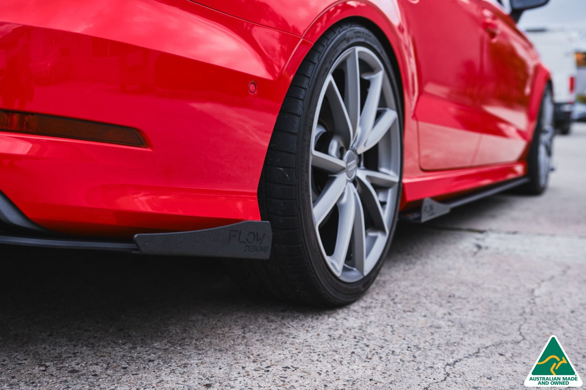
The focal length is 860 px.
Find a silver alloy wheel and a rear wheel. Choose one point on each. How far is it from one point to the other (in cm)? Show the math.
Silver alloy wheel: pixel (355, 163), depth ≈ 198.6 cm
Rear wheel: pixel (333, 174), depth ≈ 192.8 cm
Difference in the image plane ≈ 6.0 cm
Depth difference = 198.6 − 192.8 = 5.8 cm
Distance = √(difference in the image plane² + depth difference²) = √(6.0² + 5.8²) = 8.3 cm
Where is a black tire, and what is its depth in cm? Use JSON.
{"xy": [293, 185], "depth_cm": 175.1}
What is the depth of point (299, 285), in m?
1.84
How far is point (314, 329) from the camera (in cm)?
186.0
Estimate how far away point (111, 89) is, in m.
1.50
